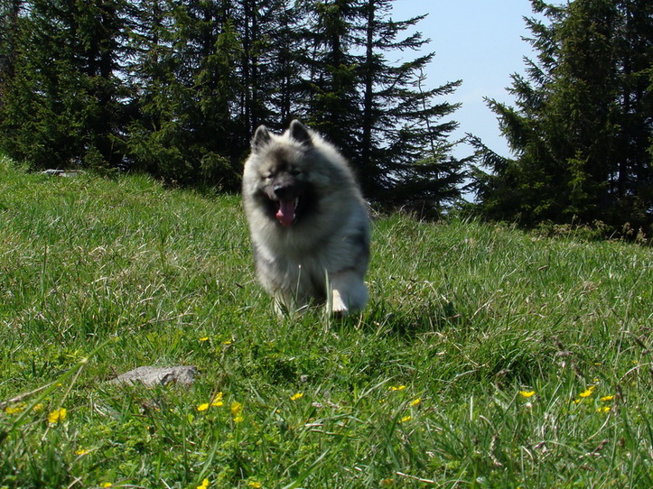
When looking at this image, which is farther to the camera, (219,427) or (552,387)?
(552,387)

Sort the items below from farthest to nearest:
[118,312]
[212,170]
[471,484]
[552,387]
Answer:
[212,170] > [118,312] > [552,387] > [471,484]

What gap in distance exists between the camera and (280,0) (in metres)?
18.4

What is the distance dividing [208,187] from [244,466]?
1193 centimetres

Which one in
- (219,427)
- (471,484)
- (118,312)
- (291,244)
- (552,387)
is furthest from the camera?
(291,244)

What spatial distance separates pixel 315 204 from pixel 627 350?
2435 millimetres

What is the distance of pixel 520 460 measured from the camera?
1948 millimetres

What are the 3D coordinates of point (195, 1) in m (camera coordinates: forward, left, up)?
(17.85, 3.78, 7.01)

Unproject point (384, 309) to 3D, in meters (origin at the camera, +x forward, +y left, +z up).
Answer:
(4.29, -0.40, -0.45)

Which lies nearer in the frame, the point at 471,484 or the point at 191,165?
the point at 471,484

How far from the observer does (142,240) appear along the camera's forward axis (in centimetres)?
666

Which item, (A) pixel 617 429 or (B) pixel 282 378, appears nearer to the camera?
(A) pixel 617 429

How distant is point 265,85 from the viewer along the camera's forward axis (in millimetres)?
18210

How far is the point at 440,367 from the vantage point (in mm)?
3331

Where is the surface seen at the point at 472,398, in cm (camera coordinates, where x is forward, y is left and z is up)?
(263, -62, -65)

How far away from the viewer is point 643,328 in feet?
12.1

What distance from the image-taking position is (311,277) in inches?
190

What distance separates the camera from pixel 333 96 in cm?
1686

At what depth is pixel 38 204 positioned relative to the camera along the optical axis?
8592mm

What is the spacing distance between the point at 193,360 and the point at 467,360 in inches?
59.4

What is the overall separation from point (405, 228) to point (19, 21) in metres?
15.6

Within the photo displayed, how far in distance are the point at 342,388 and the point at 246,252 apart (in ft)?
12.9

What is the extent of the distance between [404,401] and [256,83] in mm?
16072
